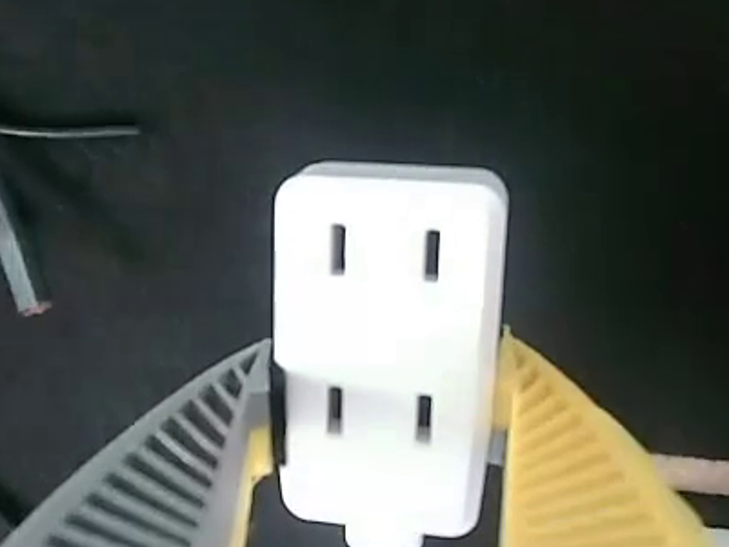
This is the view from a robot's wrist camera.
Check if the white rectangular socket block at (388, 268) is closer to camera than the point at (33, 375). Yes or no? Yes.
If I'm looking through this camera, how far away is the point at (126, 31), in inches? 6.8 in.
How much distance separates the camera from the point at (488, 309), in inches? 4.6 in.
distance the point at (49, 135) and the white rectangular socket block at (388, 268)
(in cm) 10.3 cm.
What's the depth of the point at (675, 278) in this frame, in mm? 177 mm.
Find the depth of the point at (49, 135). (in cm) 18.1 cm.
